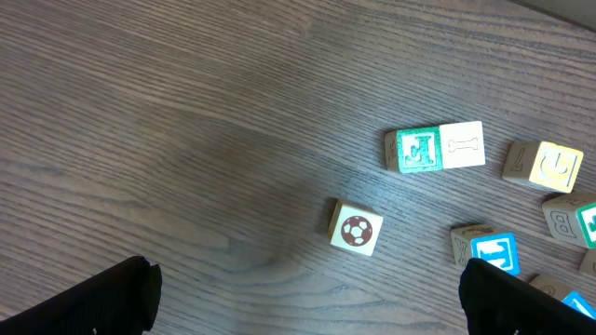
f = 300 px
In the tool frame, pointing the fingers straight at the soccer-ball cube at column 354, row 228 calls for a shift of 39 millimetres right and 58 millimetres down.
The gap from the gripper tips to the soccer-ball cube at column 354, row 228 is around 122 millimetres.
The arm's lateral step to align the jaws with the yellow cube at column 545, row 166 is 172 millimetres right.
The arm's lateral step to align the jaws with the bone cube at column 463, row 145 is 114 millimetres right.
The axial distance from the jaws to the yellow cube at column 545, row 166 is 117 millimetres.
